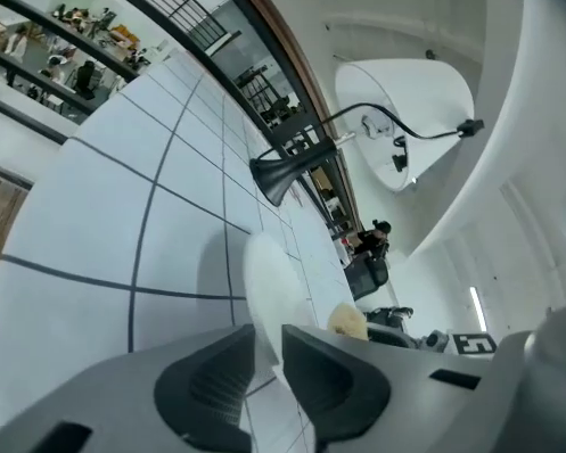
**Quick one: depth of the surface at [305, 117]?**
Approx. 0.595 m.

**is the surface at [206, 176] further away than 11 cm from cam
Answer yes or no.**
Yes.

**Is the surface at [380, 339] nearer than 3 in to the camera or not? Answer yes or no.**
No.

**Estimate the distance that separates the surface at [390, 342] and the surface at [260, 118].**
Approx. 0.706 m.

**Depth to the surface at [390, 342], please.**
Approx. 0.187 m.

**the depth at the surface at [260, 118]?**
Approx. 0.571 m.

